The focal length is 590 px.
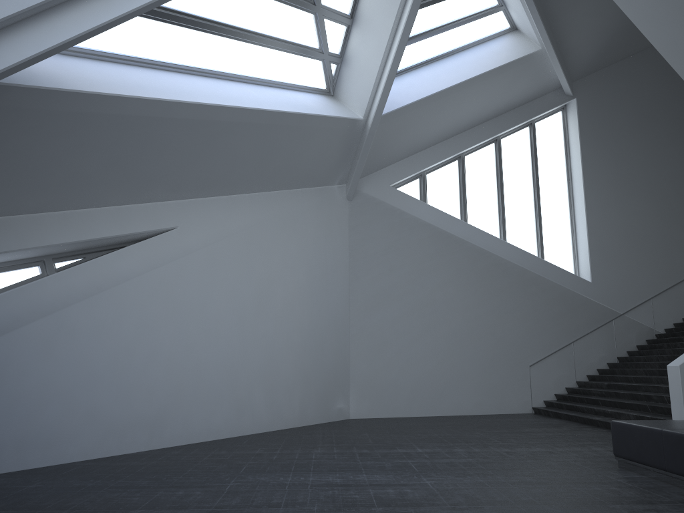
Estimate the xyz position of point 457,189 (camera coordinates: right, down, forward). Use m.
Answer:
(3.39, -1.97, 17.42)

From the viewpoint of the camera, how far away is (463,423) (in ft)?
43.4

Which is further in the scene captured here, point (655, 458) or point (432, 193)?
point (432, 193)

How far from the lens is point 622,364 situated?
1634 centimetres

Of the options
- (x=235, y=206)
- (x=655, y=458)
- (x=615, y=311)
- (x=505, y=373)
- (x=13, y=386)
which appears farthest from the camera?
(x=615, y=311)

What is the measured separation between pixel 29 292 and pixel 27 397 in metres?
1.36

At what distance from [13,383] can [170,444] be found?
2.91 m

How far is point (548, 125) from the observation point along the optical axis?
62.0ft

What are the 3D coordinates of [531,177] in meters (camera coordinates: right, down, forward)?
(5.86, -2.45, 18.34)

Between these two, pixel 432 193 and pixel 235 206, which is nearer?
pixel 235 206

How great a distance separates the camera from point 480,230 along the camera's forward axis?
658 inches

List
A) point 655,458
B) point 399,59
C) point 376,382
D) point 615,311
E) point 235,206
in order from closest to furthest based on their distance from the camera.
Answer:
point 655,458 < point 235,206 < point 399,59 < point 376,382 < point 615,311

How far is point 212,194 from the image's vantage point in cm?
1121

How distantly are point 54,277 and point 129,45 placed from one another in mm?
3645

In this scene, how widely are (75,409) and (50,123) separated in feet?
12.6

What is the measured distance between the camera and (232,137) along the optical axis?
10521 millimetres

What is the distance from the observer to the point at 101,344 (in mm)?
8593

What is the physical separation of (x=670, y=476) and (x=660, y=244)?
1419 cm

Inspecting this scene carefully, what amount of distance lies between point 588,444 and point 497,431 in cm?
220

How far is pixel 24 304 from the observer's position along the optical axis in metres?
7.69

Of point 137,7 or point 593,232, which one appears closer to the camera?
point 137,7

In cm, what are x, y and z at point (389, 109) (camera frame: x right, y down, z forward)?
(115, -359, 1445)

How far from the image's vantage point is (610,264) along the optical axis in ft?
58.7
